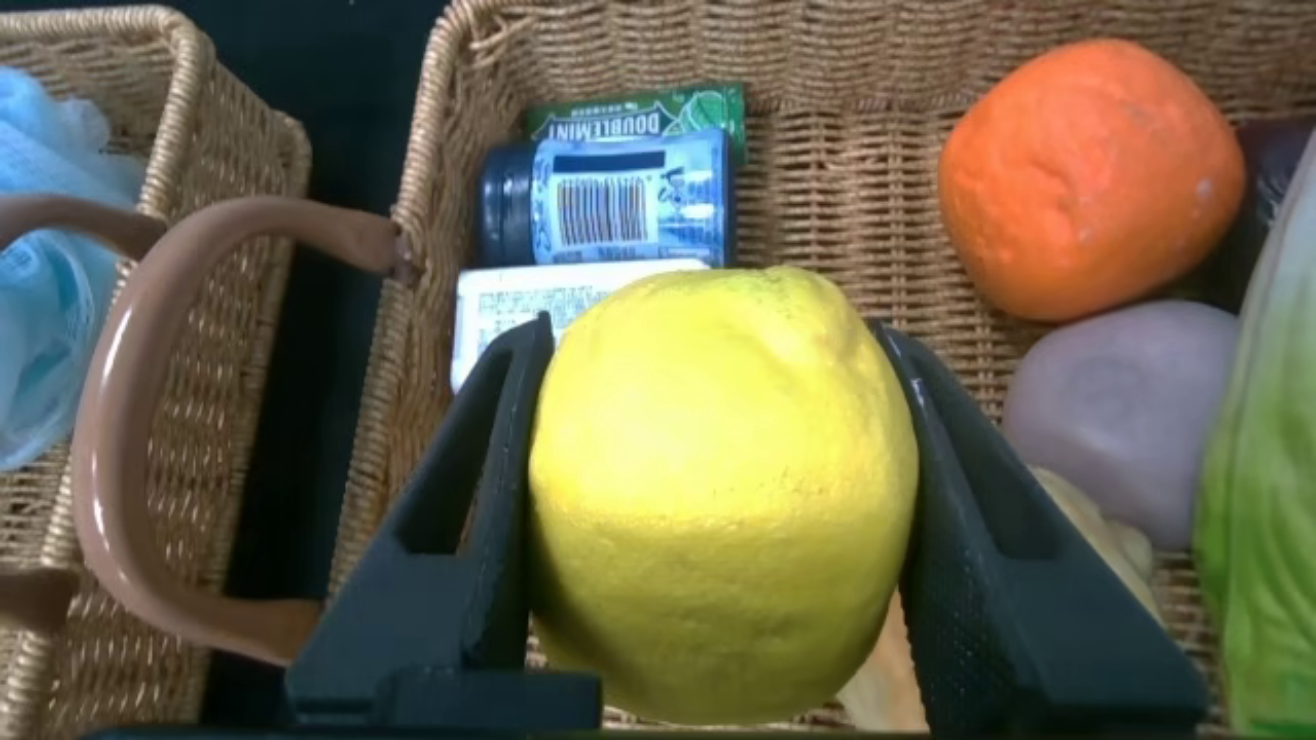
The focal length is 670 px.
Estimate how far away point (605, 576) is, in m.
0.09
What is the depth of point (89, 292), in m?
0.22
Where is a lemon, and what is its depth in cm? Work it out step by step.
Location: (724, 453)
Edges: (533, 495), (914, 495)
Span in pixels = 914 − 533 = 381 px
True span ≈ 5.4 cm
Depth = focal length × true span ÷ span in pixels = 670 × 5.4 ÷ 381 = 9.5 cm
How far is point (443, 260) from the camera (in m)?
0.20
